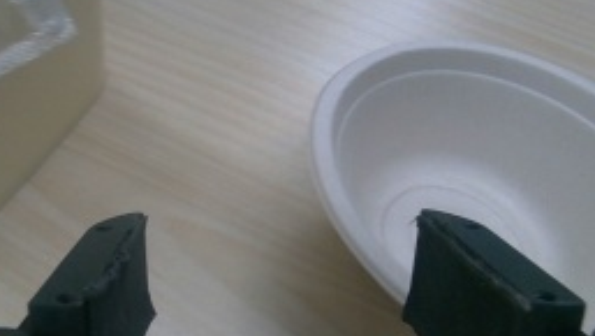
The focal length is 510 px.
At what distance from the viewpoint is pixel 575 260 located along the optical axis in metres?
0.205

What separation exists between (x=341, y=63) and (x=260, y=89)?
5.0 centimetres

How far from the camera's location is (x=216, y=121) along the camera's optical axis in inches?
8.60

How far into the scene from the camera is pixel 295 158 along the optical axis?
0.704 feet

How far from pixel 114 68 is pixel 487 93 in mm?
160

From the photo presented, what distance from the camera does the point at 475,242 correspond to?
8.8cm

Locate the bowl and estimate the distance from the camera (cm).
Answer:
(531, 165), 21.9 cm

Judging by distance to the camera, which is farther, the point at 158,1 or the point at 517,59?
the point at 158,1

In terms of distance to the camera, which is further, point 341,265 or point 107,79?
point 107,79

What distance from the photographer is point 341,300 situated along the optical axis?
0.577 ft

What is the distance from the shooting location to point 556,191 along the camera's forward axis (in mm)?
215

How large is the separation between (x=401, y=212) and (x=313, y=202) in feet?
0.119

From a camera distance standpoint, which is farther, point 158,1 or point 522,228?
point 158,1

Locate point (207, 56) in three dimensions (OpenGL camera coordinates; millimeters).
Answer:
(-44, 54, -245)

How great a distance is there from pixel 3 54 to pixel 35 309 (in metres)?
0.070

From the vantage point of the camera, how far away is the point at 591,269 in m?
0.196

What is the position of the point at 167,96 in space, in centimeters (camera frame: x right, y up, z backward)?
(-5.8, 3.2, -22.2)

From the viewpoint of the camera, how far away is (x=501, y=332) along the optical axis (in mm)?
75
